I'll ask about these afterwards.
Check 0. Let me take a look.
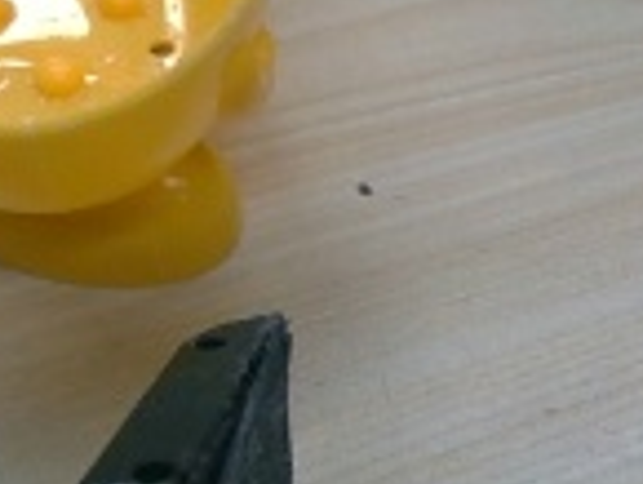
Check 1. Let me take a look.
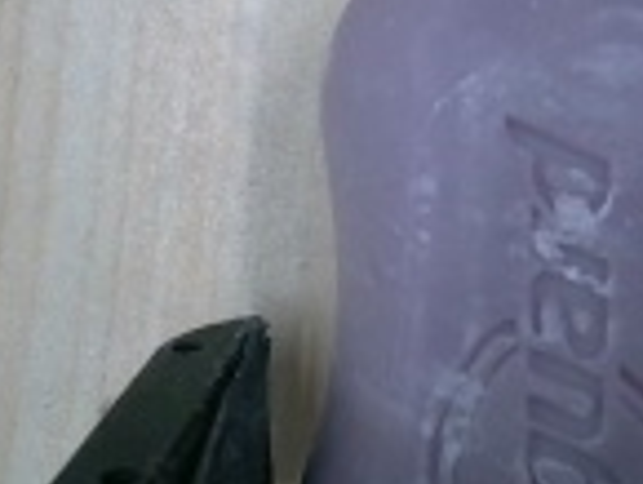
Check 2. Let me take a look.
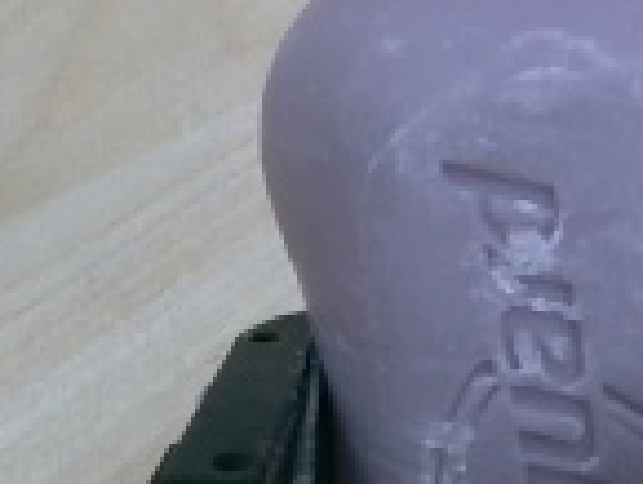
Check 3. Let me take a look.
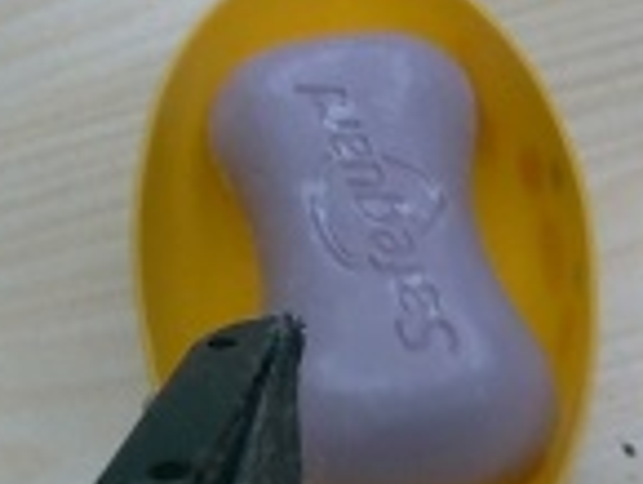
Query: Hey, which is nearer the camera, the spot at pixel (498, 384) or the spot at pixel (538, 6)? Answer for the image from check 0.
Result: the spot at pixel (498, 384)
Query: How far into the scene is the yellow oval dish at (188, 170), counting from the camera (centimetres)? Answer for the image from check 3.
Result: about 17.9 cm
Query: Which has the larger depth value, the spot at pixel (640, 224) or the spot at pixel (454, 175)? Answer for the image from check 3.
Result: the spot at pixel (640, 224)
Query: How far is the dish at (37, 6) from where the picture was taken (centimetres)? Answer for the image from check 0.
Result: about 17.2 cm
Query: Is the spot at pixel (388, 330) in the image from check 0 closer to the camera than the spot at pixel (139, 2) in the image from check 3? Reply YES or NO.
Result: YES
